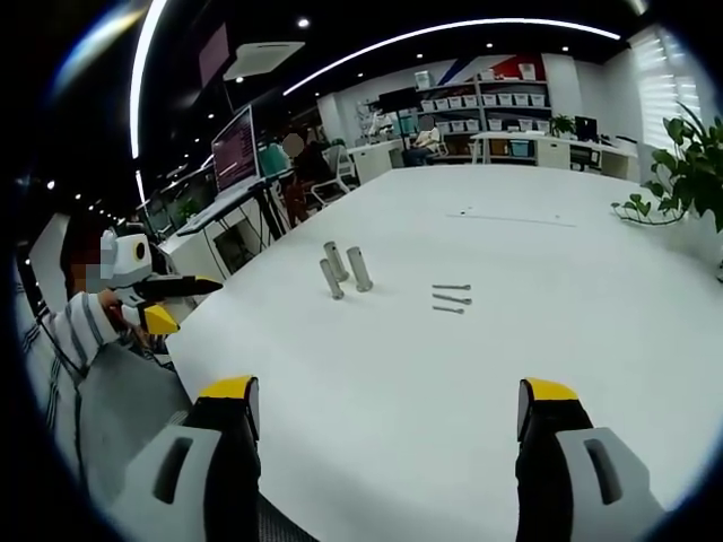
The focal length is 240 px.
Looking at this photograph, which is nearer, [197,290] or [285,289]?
[197,290]

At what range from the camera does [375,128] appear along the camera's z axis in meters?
3.903

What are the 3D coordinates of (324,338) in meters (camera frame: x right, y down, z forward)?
(-0.065, 0.078, 0.292)

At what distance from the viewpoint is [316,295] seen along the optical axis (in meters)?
0.374

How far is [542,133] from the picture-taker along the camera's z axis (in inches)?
97.42

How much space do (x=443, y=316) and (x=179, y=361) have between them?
452 mm

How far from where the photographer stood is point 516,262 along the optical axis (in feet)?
1.043

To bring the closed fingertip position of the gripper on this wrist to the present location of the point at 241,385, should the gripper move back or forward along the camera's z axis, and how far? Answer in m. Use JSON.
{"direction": "back", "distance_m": 0.047}

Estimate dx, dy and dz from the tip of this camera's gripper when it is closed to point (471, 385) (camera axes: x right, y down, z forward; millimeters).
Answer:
(84, 39, 67)

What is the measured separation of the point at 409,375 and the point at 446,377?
0.037m

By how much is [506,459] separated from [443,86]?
5.674m

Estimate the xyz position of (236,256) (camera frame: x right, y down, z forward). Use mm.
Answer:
(-1425, -199, 2147)

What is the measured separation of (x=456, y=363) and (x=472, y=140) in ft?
17.045

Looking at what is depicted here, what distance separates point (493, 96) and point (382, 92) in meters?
2.595

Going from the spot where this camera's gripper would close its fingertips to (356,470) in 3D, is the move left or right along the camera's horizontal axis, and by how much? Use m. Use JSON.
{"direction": "left", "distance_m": 0.021}

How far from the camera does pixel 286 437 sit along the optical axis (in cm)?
18.4

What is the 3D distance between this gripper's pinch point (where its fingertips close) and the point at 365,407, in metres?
0.098

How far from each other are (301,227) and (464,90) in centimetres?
512.0

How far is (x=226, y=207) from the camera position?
51.7 cm

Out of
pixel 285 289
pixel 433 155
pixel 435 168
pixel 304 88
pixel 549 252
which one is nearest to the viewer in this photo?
pixel 549 252

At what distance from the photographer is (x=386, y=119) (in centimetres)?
368.9

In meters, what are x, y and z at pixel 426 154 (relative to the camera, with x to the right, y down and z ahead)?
(0.803, -1.963, 3.440)

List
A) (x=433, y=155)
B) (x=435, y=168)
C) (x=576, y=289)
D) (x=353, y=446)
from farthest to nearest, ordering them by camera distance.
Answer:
1. (x=433, y=155)
2. (x=435, y=168)
3. (x=576, y=289)
4. (x=353, y=446)

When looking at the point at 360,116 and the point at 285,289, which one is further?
the point at 360,116

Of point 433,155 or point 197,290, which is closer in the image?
point 197,290

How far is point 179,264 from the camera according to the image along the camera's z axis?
145.2 cm

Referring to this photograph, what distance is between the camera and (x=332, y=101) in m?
4.793
